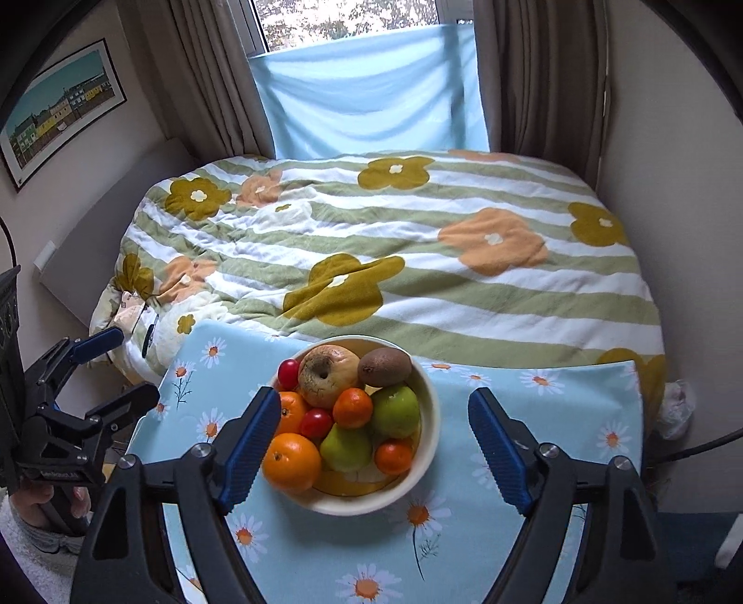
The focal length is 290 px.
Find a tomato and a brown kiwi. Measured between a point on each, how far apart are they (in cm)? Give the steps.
Tomato: pixel (287, 374), depth ≈ 30.3 cm
Brown kiwi: pixel (383, 368), depth ≈ 26.6 cm
Difference across the image ≈ 10.5 cm
Depth difference = 30.3 - 26.6 = 3.7 cm
Distance = √(difference across the image² + depth difference²) = √(10.5² + 3.7²) = 11.1 cm
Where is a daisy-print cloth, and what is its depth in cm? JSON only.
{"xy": [442, 544], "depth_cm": 21.3}
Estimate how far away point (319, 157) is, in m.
1.381
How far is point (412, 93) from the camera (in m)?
1.022
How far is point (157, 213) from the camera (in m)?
0.899
